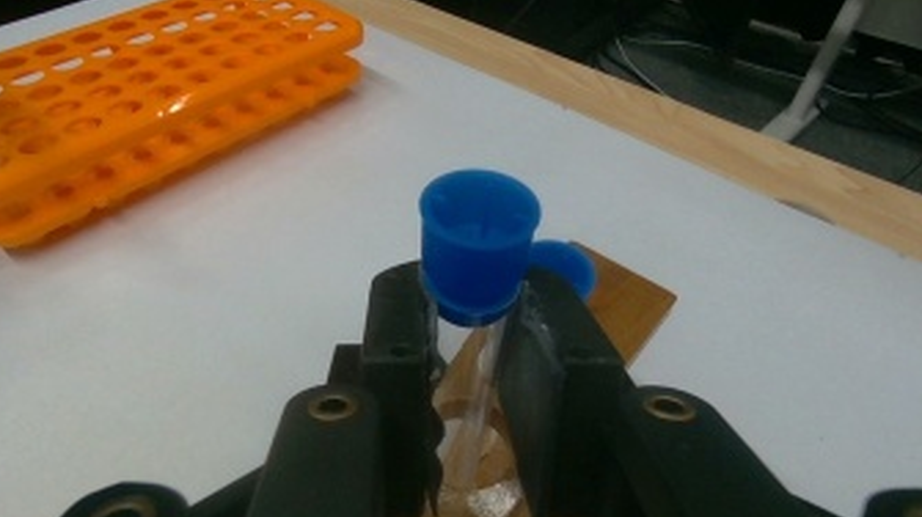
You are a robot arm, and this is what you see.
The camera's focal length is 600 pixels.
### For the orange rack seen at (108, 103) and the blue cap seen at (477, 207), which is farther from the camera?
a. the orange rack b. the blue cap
a. the orange rack

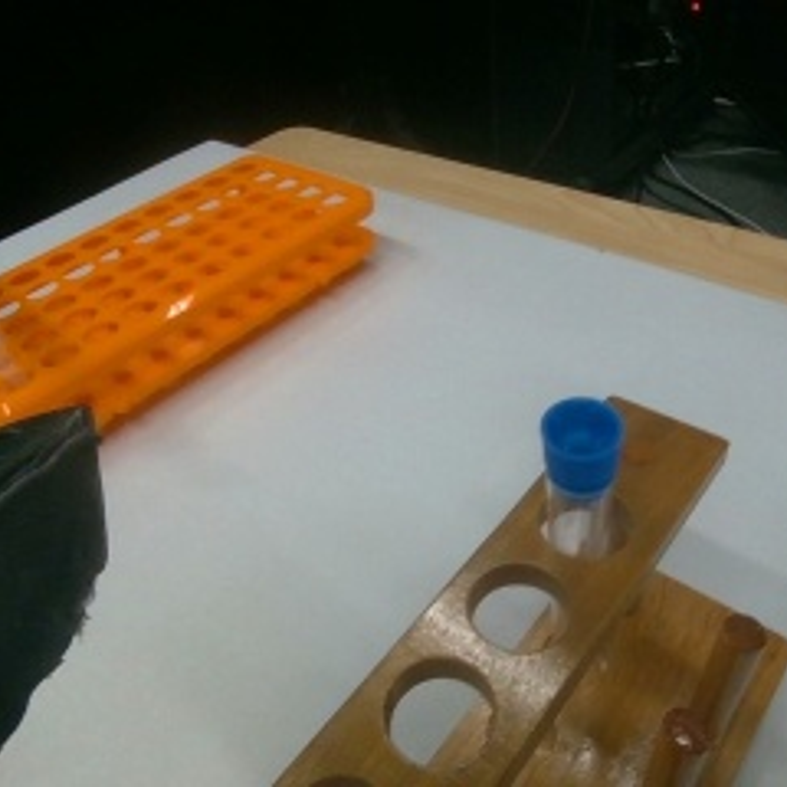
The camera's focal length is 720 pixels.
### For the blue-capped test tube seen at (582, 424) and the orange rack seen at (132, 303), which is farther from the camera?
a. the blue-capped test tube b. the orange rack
b. the orange rack

